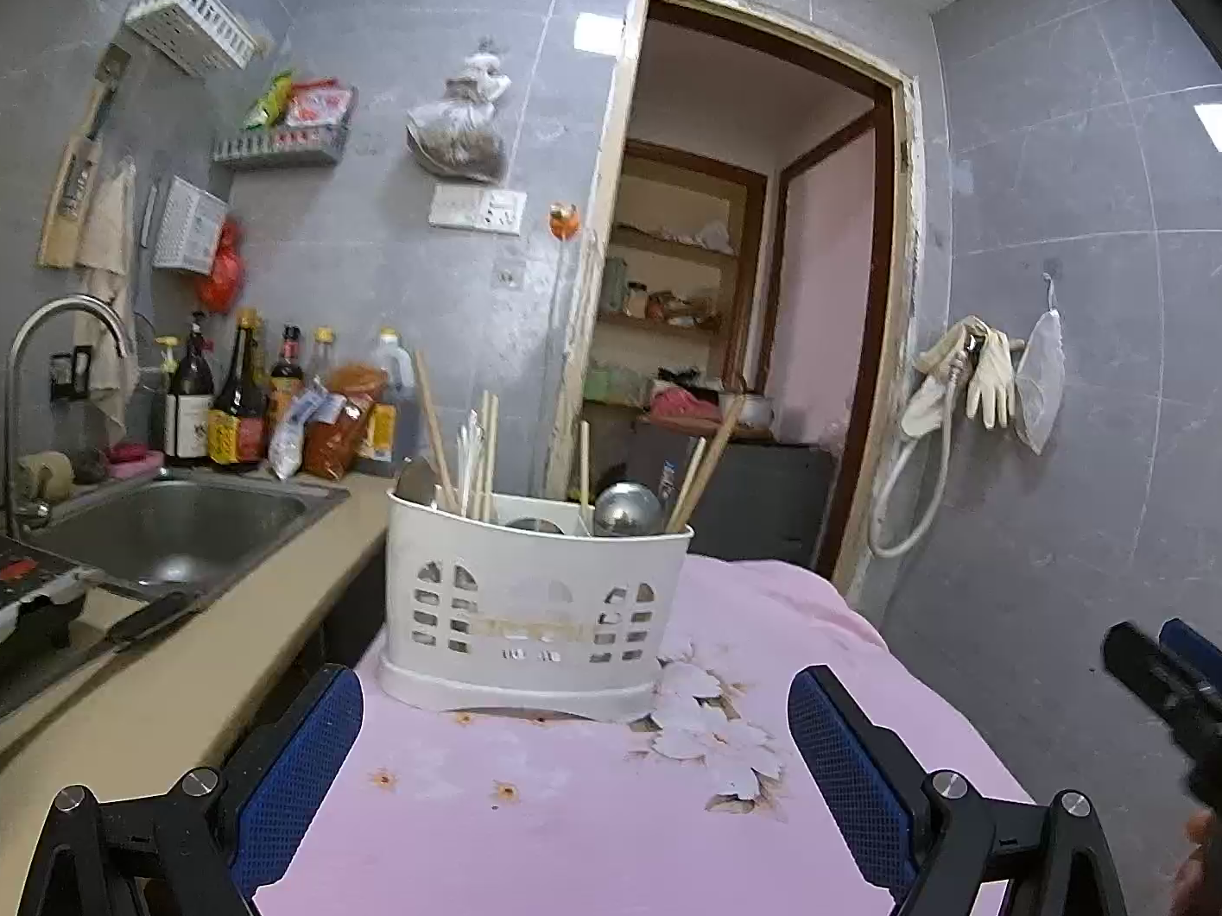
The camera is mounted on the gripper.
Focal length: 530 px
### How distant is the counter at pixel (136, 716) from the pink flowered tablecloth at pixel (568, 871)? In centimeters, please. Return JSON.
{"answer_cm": 24.7}

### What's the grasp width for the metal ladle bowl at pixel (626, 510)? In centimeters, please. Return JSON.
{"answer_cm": 4.1}

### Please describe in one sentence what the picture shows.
The picture shows a grey-tiled kitchen in which a white utensil caddy stands on a pink floral surface in front of a gripper, with a sink and bottles on the left and a doorway behind.

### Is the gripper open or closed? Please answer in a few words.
The gripper is open.

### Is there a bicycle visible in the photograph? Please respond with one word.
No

